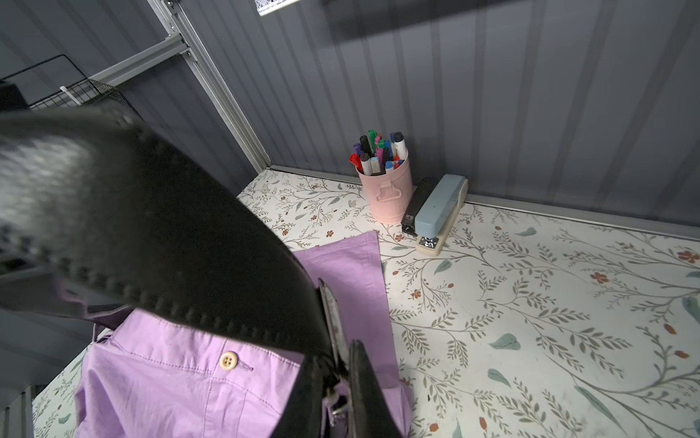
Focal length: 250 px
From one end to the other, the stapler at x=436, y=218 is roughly 14 centimeters.
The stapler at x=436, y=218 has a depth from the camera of 37 centimeters.
